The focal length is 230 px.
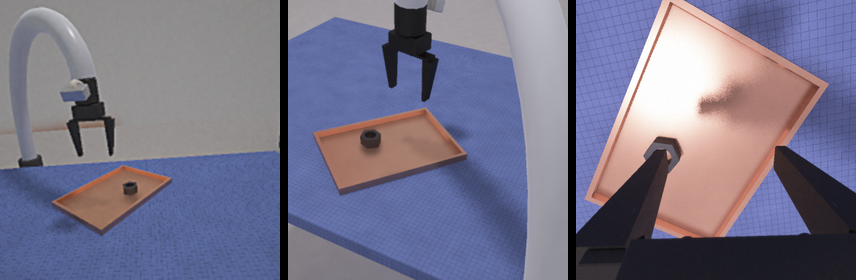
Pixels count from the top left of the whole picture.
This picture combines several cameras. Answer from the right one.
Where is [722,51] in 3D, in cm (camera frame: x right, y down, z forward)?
(0.7, -9.8, 25.6)

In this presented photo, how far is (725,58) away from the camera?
0.259 metres

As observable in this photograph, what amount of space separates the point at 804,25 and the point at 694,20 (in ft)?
0.392

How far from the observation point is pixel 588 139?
28.7 cm

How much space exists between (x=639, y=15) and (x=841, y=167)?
0.310 meters

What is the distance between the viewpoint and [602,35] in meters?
0.248

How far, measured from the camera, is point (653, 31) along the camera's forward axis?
0.235m

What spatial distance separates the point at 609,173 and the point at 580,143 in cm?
5.3

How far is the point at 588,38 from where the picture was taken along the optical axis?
0.248 metres

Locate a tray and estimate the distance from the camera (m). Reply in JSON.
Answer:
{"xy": [706, 118], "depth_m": 0.281}

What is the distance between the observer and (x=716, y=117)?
28.1 cm

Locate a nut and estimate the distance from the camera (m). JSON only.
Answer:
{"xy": [669, 147], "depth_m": 0.270}

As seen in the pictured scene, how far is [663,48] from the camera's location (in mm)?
252

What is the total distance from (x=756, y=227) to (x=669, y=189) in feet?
0.467

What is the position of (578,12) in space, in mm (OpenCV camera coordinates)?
(-148, -138, 239)

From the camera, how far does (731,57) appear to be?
10.18 inches
